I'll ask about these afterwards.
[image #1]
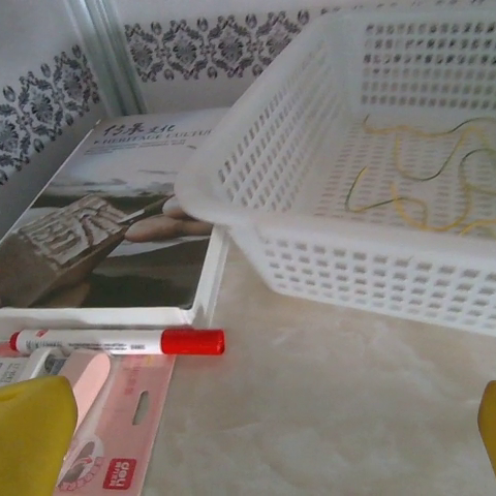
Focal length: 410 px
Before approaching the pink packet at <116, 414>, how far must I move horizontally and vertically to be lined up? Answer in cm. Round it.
9 cm to the left, 12 cm down
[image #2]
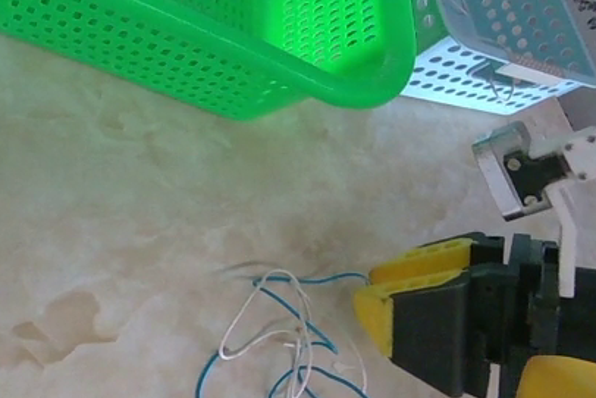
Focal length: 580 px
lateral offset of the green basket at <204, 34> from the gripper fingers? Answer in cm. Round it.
1 cm to the left
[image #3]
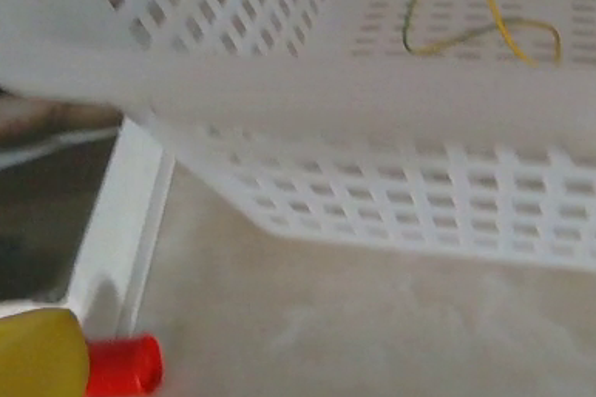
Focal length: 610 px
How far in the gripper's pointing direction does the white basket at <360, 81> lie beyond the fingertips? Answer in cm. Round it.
About 2 cm
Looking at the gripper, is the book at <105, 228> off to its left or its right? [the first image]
Left
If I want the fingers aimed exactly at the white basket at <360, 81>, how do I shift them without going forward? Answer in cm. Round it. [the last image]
0 cm to the left, 3 cm up
